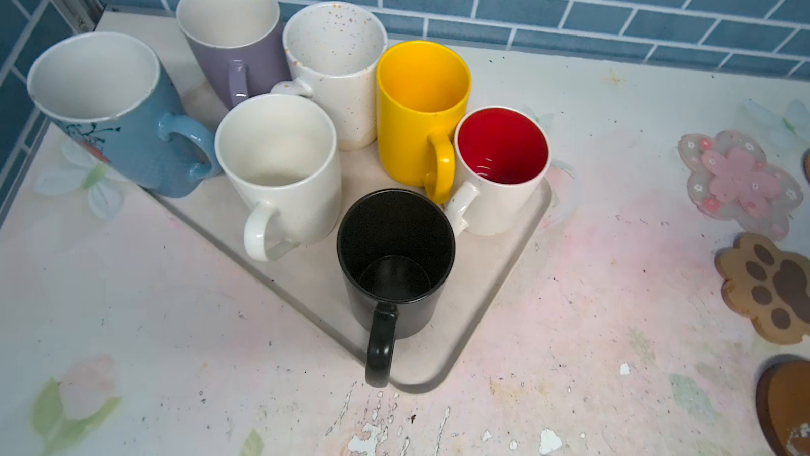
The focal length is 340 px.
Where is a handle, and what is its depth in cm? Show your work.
Position in the image: (386, 313)
Endpoints: (374, 386), (387, 303)
Apparent size = sqrt((387 - 374)^2 + (386 - 303)^2) = 84 px
Physical size: about 5.6 cm
Distance = focal length * physical size / apparent size = 340 * 5.6 / 84 = 22.7 cm
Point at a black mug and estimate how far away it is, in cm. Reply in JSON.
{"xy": [400, 219], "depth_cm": 27.4}
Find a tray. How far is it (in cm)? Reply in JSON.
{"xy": [302, 277], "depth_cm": 31.7}
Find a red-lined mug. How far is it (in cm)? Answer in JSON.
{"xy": [501, 143], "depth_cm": 33.0}
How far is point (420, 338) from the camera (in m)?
0.31
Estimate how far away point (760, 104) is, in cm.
48.7
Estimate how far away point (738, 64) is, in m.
0.53
